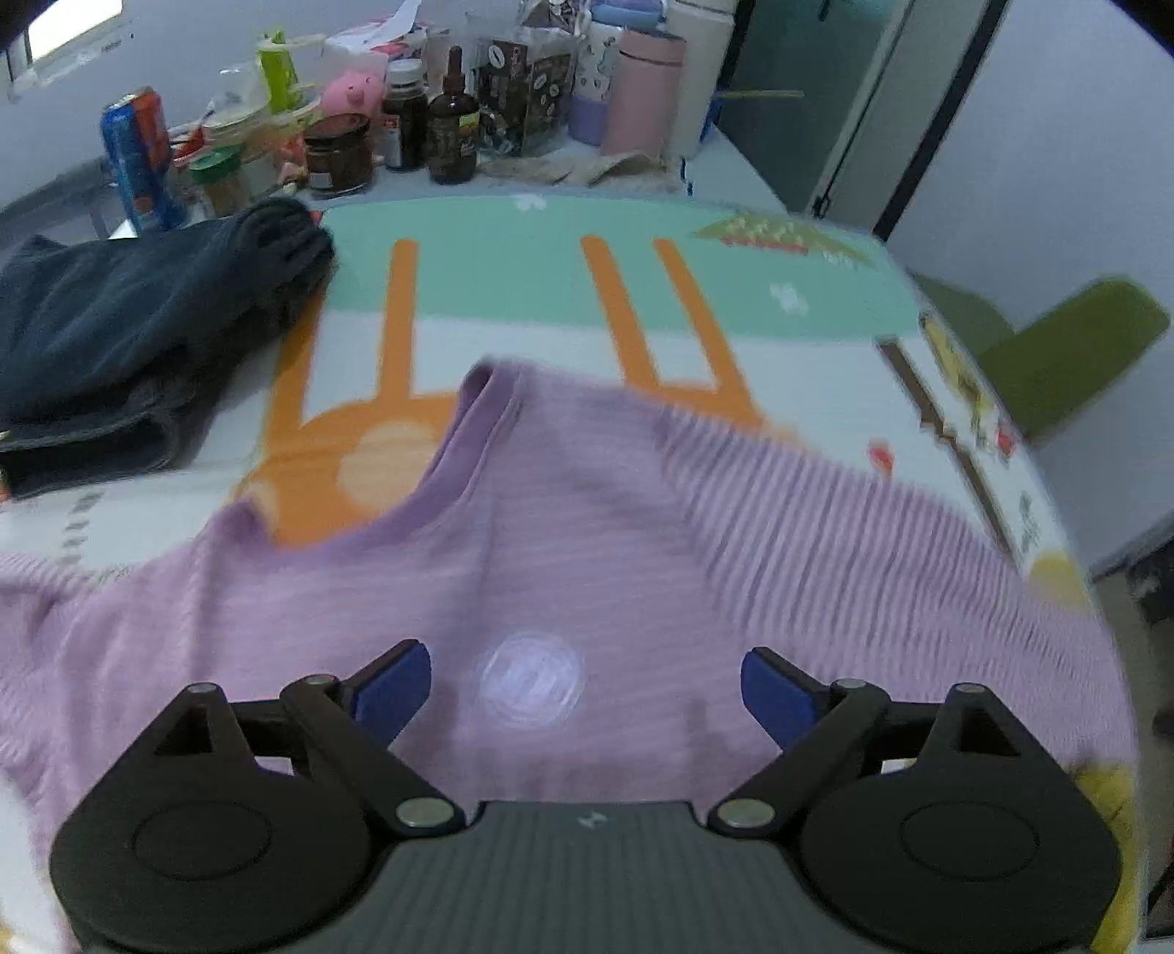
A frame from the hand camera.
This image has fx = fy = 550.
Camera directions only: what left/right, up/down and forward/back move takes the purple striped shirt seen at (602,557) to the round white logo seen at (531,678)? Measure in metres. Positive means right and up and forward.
-0.030, -0.048, -0.030
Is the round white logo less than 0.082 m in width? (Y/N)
Y
